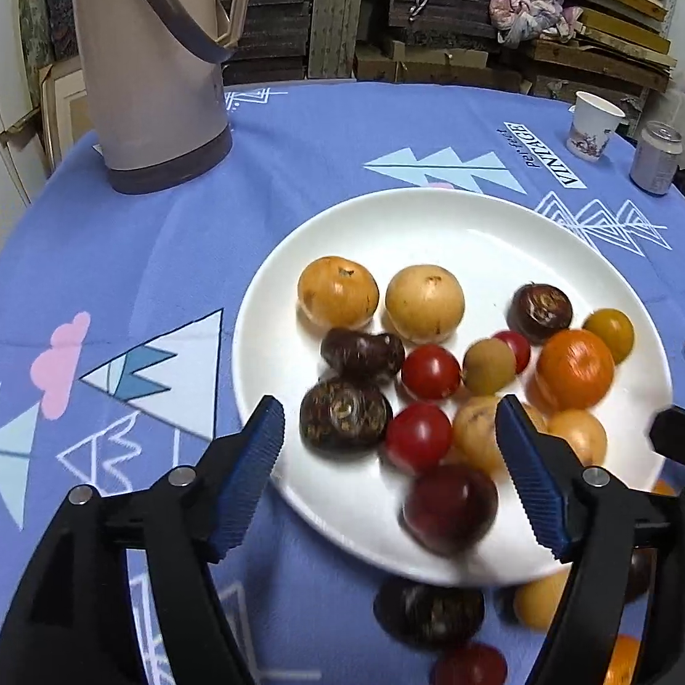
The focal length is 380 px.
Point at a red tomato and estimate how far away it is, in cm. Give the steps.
Pixel: (432, 372)
Edge pixels: (402, 369), (461, 374)
Size in pixels = sqrt((461 - 402)**2 + (374 - 369)**2) = 59 px
True size ~ 2.9 cm
Depth = focal length * true size / size in pixels = 380 * 2.9 / 59 = 18.7 cm
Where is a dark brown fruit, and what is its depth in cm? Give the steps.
Pixel: (343, 416)
Edge pixels: (345, 379), (345, 451)
Size in pixels = 451 - 379 = 72 px
True size ~ 3.3 cm
Depth = focal length * true size / size in pixels = 380 * 3.3 / 72 = 17.4 cm
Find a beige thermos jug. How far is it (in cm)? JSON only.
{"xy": [154, 32], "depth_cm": 21.2}
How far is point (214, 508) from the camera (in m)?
0.07
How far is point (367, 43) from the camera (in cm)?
133.0
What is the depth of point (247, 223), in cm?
29.2
